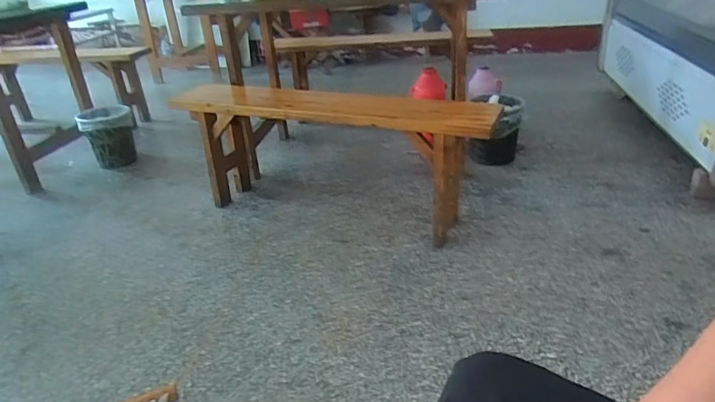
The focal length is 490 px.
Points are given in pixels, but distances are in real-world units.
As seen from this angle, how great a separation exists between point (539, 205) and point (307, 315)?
38.63 inches

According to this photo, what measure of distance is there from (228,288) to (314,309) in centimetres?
29.4

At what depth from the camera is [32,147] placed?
2.339 metres

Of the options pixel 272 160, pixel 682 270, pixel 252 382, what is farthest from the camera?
pixel 272 160

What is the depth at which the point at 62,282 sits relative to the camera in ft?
5.258

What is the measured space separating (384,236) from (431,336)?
495 millimetres

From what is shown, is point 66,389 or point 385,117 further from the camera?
point 385,117

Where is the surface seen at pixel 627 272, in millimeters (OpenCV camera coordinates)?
(806, 213, 1470)

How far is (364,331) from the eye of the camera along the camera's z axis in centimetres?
132.3

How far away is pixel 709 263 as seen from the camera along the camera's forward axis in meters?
1.472

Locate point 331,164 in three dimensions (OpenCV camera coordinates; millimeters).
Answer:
(-119, -170, 2294)

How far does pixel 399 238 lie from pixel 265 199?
63.5 centimetres

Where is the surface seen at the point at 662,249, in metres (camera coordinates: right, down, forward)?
(0.959, 0.152, 1.553)

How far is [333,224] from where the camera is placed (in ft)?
5.962

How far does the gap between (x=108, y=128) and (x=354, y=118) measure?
1.435 meters

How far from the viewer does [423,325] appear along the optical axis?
1.329 meters

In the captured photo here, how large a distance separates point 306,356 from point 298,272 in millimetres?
370

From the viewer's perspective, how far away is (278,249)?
1.676 meters

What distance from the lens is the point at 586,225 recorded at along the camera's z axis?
1695 mm

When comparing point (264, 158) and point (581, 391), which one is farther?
point (264, 158)

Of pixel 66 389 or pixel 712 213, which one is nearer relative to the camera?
pixel 66 389

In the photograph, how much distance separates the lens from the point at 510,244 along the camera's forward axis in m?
1.631

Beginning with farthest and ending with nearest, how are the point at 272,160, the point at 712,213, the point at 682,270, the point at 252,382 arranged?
the point at 272,160 > the point at 712,213 > the point at 682,270 > the point at 252,382
